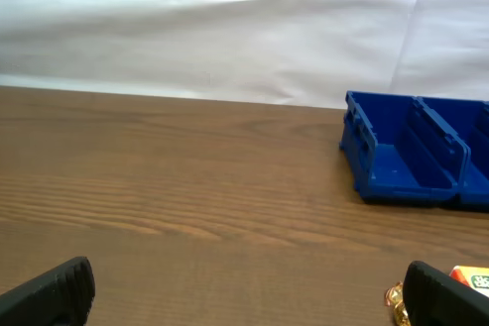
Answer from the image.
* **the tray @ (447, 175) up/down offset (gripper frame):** down by 4 inches
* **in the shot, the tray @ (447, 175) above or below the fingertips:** above
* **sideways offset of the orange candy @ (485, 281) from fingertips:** right by 8 inches
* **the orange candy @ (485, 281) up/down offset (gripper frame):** down by 6 inches
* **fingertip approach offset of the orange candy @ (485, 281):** 6 inches
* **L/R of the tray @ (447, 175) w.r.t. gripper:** right
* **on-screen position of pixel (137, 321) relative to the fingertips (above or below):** below
